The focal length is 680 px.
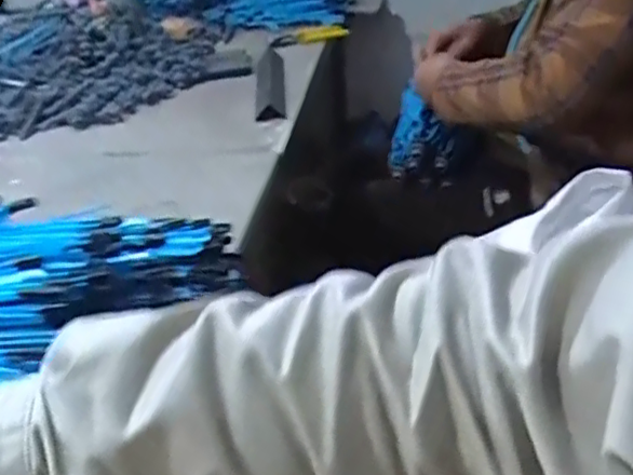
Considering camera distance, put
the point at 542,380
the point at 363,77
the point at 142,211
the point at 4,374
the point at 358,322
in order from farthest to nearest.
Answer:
the point at 363,77 > the point at 142,211 > the point at 4,374 > the point at 358,322 > the point at 542,380

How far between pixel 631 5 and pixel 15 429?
0.738 metres

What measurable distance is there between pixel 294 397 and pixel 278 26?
45.98 inches

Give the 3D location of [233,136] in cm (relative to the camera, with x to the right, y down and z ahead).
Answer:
(-11.0, -13.4, 90.1)

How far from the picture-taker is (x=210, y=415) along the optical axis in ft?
0.789

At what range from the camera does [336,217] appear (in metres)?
1.075

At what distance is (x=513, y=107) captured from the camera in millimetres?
795

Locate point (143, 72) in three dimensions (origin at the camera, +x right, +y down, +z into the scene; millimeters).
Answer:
(-275, -261, 1075)

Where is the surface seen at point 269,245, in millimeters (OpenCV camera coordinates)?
(-84, 14, 1213)

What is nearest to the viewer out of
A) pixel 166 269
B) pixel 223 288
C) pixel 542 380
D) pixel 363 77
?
pixel 542 380

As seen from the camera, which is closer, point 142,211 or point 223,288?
point 223,288

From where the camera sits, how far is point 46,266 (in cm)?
46.4

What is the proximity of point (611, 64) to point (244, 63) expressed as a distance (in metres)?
0.614

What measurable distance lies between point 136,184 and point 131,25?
0.522 meters

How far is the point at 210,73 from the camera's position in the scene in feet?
3.632

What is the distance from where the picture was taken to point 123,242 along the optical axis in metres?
0.496

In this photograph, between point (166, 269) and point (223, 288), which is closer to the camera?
point (166, 269)

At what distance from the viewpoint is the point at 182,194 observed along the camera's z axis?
77.5cm

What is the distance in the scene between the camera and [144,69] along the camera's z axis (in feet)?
3.566

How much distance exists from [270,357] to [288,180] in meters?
1.283

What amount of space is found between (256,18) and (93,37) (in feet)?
1.103

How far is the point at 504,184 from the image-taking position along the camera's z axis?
0.973 meters

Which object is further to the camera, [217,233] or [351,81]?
[351,81]
